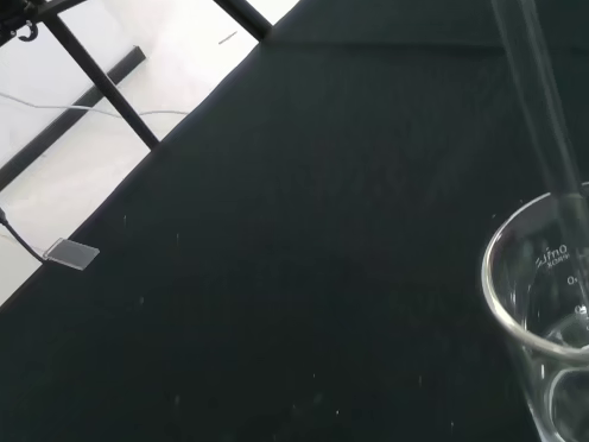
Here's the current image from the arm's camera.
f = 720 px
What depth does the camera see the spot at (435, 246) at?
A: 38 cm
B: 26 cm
A
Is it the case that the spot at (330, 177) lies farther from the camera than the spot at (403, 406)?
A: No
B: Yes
B
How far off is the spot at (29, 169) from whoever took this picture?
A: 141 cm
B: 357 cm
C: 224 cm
C
